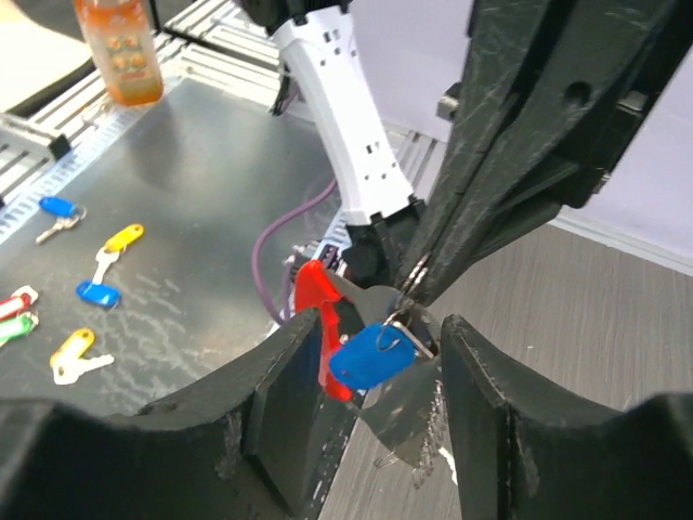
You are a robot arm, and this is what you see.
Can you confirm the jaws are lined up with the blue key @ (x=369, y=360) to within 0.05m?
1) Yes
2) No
1
